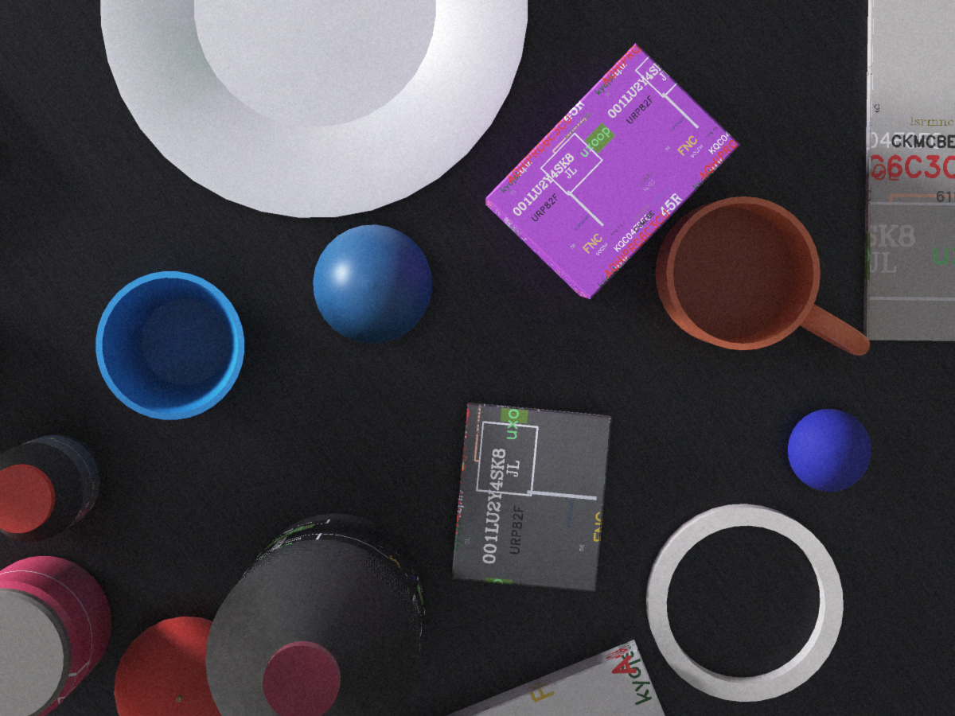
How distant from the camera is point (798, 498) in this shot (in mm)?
1614

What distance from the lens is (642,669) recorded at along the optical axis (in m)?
1.576

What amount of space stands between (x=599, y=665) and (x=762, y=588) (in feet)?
0.314

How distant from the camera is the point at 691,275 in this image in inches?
63.27

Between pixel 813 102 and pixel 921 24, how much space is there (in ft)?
0.209

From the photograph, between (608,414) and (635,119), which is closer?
(635,119)

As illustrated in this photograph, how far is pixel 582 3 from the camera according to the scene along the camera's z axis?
1608 mm

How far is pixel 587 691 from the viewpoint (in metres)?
1.577

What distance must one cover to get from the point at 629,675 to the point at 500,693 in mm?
74

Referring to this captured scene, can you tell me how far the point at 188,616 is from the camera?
158.8 cm

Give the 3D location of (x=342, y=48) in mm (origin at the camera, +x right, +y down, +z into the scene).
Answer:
(-65, -150, 1604)

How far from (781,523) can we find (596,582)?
9.6 centimetres

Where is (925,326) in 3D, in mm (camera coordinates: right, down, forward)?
(215, -15, 1597)

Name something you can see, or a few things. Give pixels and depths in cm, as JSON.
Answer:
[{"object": "ball", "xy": [372, 284], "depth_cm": 155.4}, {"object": "mug", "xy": [746, 278], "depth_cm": 160.7}]

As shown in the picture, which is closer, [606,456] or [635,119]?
[635,119]

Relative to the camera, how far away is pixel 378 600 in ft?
4.502

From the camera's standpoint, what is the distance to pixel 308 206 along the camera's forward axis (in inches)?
62.85

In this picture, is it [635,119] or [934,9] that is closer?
[635,119]
